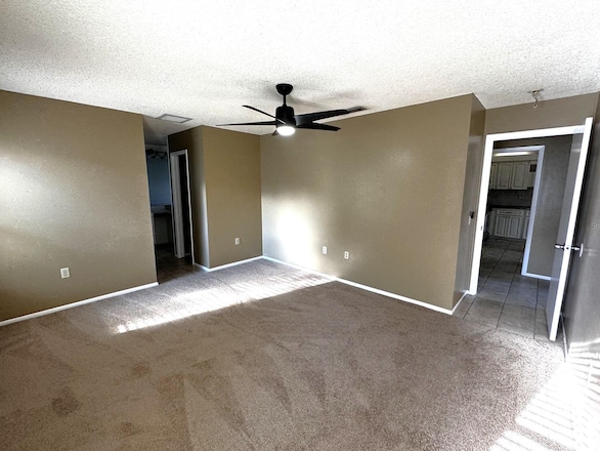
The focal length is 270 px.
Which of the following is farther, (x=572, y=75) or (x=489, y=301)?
(x=489, y=301)

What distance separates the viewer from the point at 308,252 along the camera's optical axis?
14.8 ft

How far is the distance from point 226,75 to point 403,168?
218 centimetres

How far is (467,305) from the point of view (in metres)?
3.25

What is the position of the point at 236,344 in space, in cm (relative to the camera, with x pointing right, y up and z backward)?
(-59, -111, -249)

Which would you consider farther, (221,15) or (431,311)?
(431,311)

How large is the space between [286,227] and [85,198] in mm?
2824

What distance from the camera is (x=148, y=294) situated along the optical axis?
3608 mm

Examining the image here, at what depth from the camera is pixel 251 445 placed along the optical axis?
1528 mm

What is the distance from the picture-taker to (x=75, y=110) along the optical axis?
121 inches

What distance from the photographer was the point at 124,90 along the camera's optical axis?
8.87 ft

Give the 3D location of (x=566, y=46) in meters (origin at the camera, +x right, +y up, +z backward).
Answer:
(1.76, 1.18, -1.76)

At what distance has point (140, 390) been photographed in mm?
1948

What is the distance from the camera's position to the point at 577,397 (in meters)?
1.78

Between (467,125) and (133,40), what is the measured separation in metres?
2.97

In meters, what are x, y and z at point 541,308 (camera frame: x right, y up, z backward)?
(2.87, -0.98, -3.17)

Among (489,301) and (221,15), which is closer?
(221,15)

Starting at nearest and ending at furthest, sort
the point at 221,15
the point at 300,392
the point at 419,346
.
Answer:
the point at 221,15, the point at 300,392, the point at 419,346

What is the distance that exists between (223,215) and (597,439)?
14.8ft

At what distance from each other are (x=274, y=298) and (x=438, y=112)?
2891 millimetres

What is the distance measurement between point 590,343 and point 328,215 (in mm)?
2957

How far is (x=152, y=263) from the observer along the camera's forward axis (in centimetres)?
384

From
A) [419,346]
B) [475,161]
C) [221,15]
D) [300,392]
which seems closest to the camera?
[221,15]
